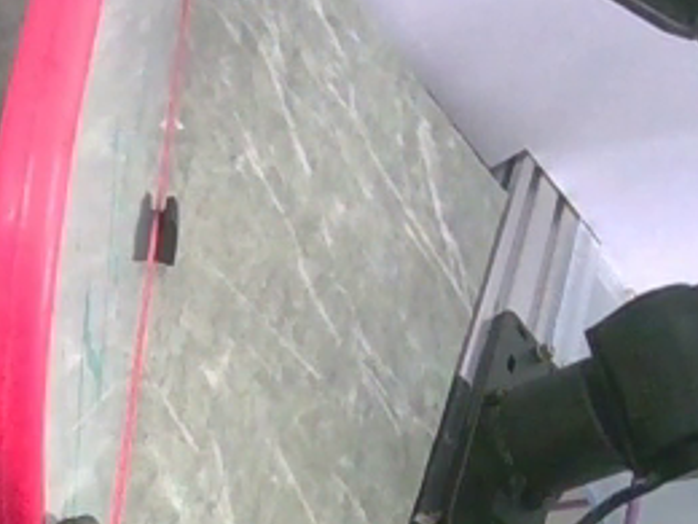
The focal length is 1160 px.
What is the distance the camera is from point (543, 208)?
34.82 inches

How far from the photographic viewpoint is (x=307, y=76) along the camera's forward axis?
0.703m

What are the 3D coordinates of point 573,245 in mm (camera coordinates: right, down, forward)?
(154, -9, 897)

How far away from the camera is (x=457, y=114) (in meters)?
0.897

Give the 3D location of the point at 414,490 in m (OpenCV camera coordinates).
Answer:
(0.031, 0.115, 0.597)

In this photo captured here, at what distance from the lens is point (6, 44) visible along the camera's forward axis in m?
0.500

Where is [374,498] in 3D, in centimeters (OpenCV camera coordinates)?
(1.1, 11.4, 56.6)

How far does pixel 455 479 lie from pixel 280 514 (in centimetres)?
14.1

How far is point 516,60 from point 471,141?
67 mm

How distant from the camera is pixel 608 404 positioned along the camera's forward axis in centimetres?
61.4

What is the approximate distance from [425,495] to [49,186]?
20.38 inches

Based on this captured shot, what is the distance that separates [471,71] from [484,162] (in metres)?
0.072

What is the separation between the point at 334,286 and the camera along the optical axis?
0.622m

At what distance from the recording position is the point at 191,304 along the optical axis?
1.709 feet

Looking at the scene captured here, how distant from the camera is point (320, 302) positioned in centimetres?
60.5

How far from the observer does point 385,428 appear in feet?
1.973
